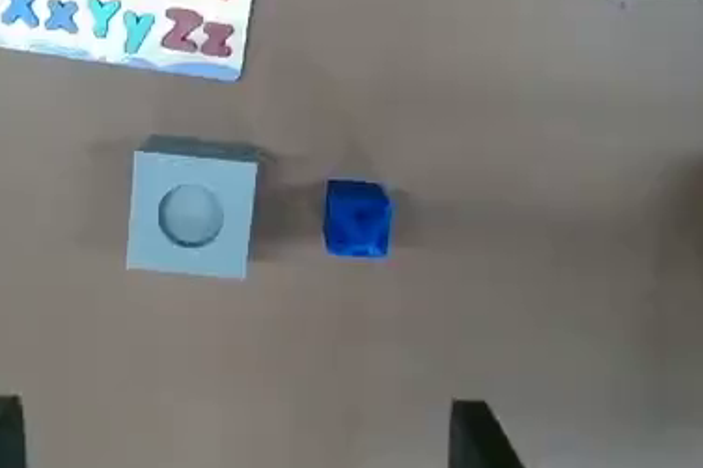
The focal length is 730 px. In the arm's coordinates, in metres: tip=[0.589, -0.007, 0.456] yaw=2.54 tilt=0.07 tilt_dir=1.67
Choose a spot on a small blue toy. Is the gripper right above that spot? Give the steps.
Small blue toy: at (360, 207)
Where the gripper would land: (254, 139)
Gap right in the picture ≈ 0.080 m
Gap up in the picture ≈ -0.044 m
Picture right, in the arm's axes = (cos(yaw), sin(yaw)) = (cos(2.54), sin(2.54)) = (-0.824, 0.566)
Picture up, in the arm's axes = (-sin(yaw), cos(yaw)) = (-0.566, -0.824)
Move = gap right × picture right + gap up × picture up = 0.080 × (-0.824, 0.566) + (-0.044) × (-0.566, -0.824) = (-0.041, 0.082) m
Goal = tip + move = (0.589, -0.007) + (-0.041, 0.082) = (0.548, 0.075) m
Distance to move = √((-0.041)² + 0.082²) = 0.092 m
Lined up (within 0.02 m)? 0.092 ≥ 0.02, so no
